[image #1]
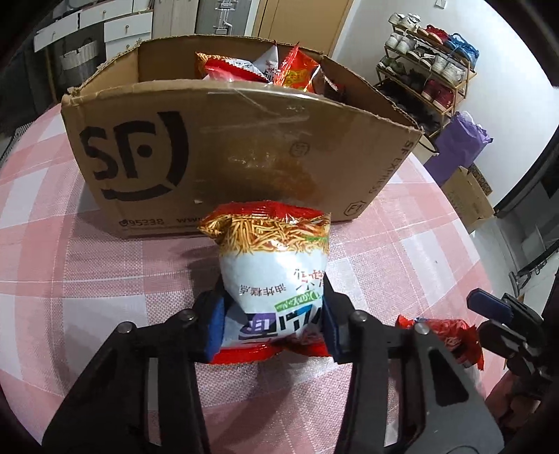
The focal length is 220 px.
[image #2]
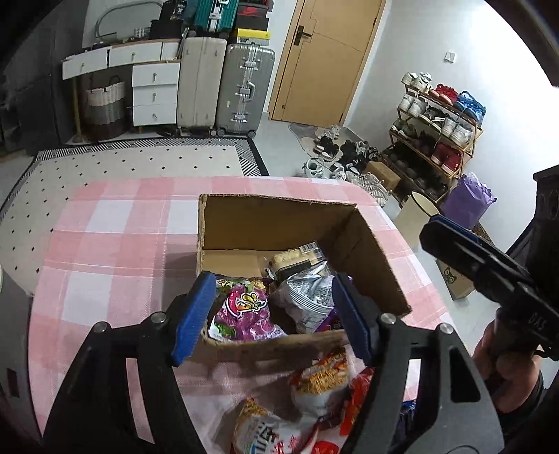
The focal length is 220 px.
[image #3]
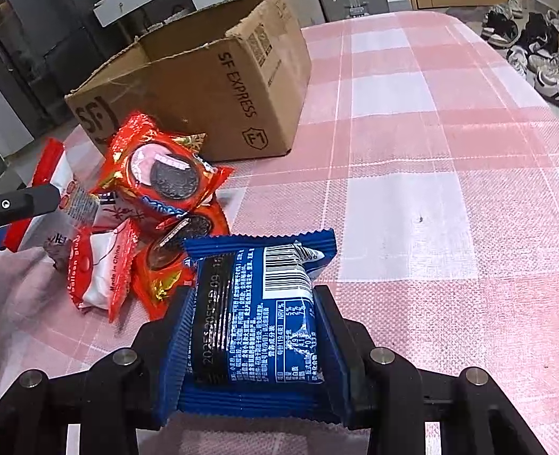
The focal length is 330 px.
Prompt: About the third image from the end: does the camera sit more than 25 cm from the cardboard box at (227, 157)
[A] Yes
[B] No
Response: B

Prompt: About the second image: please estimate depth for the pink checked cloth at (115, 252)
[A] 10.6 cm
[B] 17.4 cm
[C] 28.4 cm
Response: C

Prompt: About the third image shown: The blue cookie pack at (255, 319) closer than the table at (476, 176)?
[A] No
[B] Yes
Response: B

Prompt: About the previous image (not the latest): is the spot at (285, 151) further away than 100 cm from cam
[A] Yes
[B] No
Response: A

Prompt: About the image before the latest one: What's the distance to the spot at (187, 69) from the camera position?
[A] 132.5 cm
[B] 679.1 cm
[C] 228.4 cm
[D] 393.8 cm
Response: A

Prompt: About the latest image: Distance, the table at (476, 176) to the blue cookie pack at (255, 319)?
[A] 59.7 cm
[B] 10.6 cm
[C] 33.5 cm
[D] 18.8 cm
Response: D

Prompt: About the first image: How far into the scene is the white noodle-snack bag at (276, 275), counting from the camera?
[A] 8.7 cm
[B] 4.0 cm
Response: A

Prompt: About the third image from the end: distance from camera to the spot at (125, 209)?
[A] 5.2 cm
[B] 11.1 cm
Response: B

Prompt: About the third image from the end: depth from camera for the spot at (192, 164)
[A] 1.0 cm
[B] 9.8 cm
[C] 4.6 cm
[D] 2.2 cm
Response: B

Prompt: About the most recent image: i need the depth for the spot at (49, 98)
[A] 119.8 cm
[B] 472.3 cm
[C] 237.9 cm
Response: C

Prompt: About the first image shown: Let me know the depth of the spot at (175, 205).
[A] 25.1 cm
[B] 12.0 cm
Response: B

